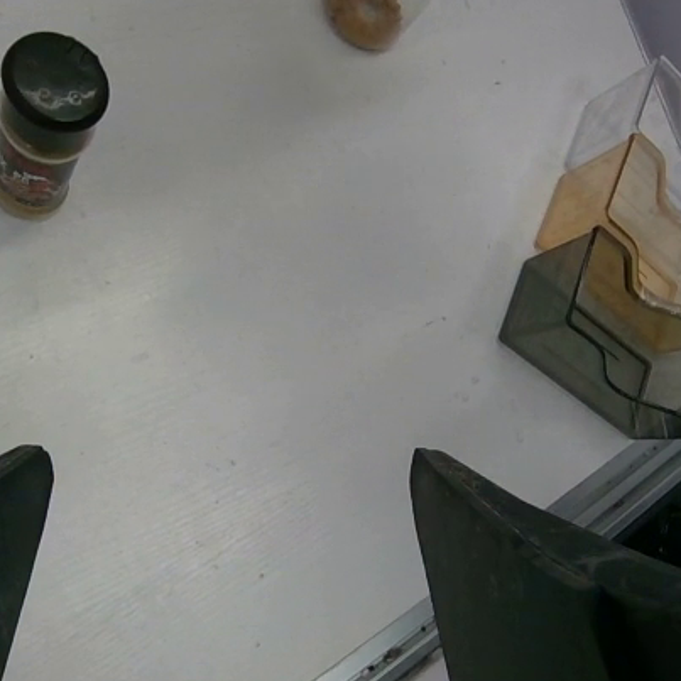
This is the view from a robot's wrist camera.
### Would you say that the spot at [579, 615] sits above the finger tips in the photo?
No

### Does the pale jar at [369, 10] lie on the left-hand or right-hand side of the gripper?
Right

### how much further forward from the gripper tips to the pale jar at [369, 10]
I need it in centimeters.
38.4 cm

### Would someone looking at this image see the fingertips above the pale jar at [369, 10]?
No

